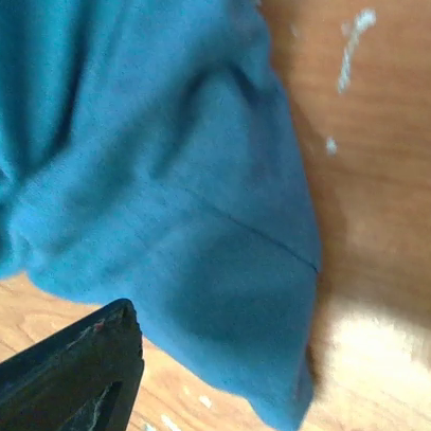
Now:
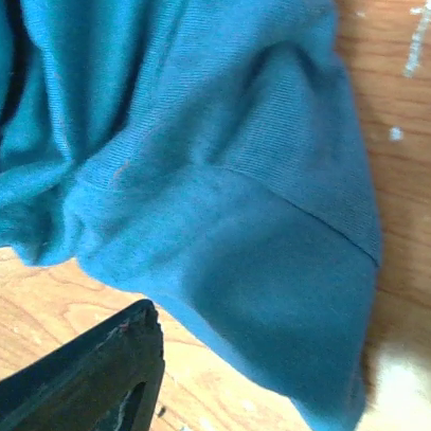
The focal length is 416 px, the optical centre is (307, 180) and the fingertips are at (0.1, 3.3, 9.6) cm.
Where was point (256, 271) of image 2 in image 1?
[203, 282]
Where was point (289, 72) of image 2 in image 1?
[226, 91]
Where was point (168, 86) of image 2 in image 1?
[109, 107]
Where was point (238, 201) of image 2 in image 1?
[184, 216]
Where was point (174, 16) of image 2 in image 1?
[110, 37]
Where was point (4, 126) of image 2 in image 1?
out of view
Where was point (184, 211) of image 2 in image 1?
[133, 225]
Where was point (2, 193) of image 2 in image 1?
out of view
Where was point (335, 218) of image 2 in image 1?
[275, 232]
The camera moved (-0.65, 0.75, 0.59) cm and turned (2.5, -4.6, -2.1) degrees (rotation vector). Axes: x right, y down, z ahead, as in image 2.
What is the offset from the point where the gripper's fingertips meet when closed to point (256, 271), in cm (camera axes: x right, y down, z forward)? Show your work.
Same point in image 1: (203, 282)
Lens distortion: small
Without the rotation = (203, 282) rotated by (-2.5, 4.6, 2.1) degrees = (233, 296)
Parallax in y = 296 - 271 = 25 px
Pixels from centre = 296 - 180 = 116 px
Depth = (focal length * move down - pixels from centre * move ahead) / parallax = (416 * 0.75 - 116 * 0.59) / 25 = (312 - 68.44) / 25 = 243.56 / 25 = 9.7 cm
Right of the camera = (x - centre x) * depth / focal length = (256 - 307) * 9.7 / 416 = -1.2 cm
Down from the camera = (y - centre y) * depth / focal length = (271 - 180) * 9.7 / 416 = 2.1 cm
From the fingertips = (right, down, depth) - fingertips = (-1.2, 2.1, 9.7) - (0.1, 3.3, 9.6) = (-1.3, -1.2, 0.1) cm
Is that point where the fingertips would close? maybe
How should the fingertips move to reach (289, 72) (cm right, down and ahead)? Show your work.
Same point in image 1: (226, 91)
Lens distortion: small
Without the rotation = (226, 91) rotated by (-2.5, 4.6, 2.1) degrees = (264, 109)
Parallax in y = 109 - 72 = 37 px
Pixels from centre = 109 - 180 = -71 px
Depth = (focal length * move down - pixels from centre * move ahead) / parallax = (416 * 0.75 - (-71) * 0.59) / 37 = (312 - (-41.89)) / 37 = 353.89 / 37 = 9.6 cm
Right of the camera = (x - centre x) * depth / focal length = (289 - 307) * 9.6 / 416 = -0.4 cm
Down from the camera = (y - centre y) * depth / focal length = (72 - 180) * 9.6 / 416 = -2.5 cm
From the fingertips = (right, down, depth) - fingertips = (-0.4, -2.5, 9.6) - (0.1, 3.3, 9.6) = (-0.5, -5.8, 0.0) cm
Is that point where the fingertips would close? no
